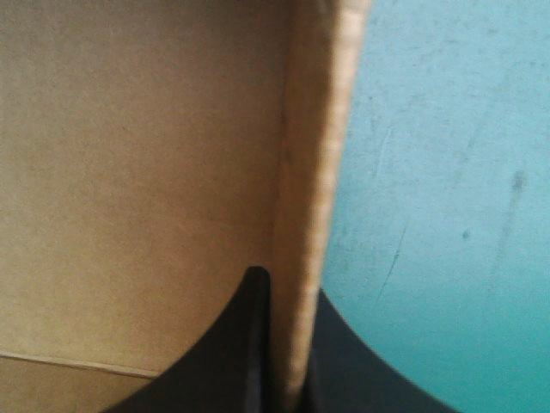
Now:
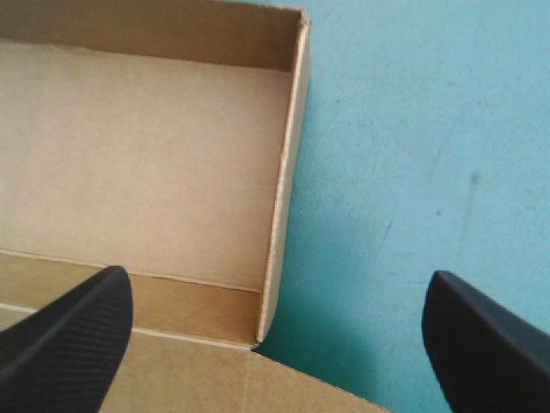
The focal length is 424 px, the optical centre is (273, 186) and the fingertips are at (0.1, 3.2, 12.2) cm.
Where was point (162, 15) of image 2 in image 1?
out of view
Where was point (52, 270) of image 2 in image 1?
out of view
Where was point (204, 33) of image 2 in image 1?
out of view
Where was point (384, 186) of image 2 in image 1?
[389, 197]
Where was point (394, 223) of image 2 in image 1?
[403, 251]
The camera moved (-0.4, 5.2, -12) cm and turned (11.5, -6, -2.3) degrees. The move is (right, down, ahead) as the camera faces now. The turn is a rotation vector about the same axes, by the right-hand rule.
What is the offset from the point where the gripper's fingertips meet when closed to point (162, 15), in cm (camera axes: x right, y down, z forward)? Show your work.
In image 1: out of view, so can't triangulate
Depth by eye ≈ 26.9 cm
Right of the camera = (x − centre x) × depth ÷ focal length = (162 − 273) × 26.9 ÷ 424 = -7.0 cm
Down from the camera = (y − centre y) × depth ÷ focal length = (15 − 186) × 26.9 ÷ 424 = -10.8 cm
Offset = (right, down, depth) − fingertips = (-7.0, -10.8, 26.9) − (0.1, 3.2, 12.2) = (-7.1, -14.0, 14.7) cm
Between the fingers? no
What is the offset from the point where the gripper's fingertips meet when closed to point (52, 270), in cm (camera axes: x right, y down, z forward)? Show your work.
In image 1: out of view, so can't triangulate
Depth by eye ≈ 31.3 cm
Right of the camera ≈ -16.1 cm
Down from the camera ≈ 6.1 cm
Offset = (right, down, depth) − fingertips = (-16.1, 6.1, 31.3) − (0.1, 3.2, 12.2) = (-16.2, 2.9, 19.1) cm
Between the fingers? no
